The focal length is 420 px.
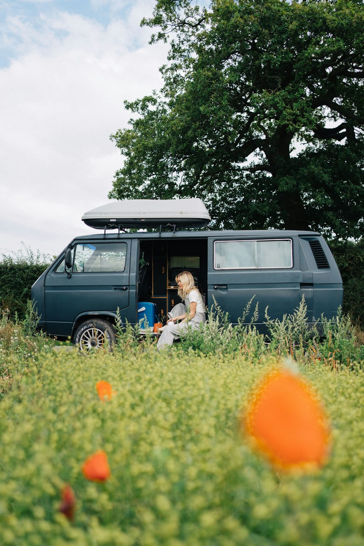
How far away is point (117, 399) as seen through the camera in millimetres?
2121

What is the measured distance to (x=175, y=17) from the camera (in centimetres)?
1506

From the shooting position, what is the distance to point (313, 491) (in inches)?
44.8

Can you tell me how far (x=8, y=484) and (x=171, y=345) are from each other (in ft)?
11.1

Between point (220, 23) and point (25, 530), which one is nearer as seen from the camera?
point (25, 530)

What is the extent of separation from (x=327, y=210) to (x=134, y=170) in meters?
6.70

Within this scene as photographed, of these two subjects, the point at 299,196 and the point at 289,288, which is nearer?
the point at 289,288

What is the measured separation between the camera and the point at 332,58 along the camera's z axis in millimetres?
12727

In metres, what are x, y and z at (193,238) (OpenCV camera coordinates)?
(0.20, -0.59, 7.15)

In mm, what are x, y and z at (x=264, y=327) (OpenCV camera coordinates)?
(1356, 897, 6867)

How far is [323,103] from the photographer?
14.3 metres

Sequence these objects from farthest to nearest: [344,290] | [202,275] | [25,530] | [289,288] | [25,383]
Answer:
[344,290] > [202,275] > [289,288] > [25,383] > [25,530]

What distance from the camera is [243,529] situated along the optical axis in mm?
1154

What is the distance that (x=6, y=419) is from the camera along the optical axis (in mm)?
2355

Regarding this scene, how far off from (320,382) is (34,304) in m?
5.49

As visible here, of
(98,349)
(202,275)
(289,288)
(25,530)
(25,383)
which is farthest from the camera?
(202,275)

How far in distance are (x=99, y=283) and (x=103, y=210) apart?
129cm

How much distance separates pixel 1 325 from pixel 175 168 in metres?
8.68

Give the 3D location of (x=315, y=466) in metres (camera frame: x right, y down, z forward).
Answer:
(0.43, 0.62, 1.35)

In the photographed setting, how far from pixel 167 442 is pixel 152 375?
3.68 ft

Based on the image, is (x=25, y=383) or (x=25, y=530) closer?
(x=25, y=530)

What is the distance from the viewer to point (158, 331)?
743 centimetres

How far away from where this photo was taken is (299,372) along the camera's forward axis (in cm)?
330
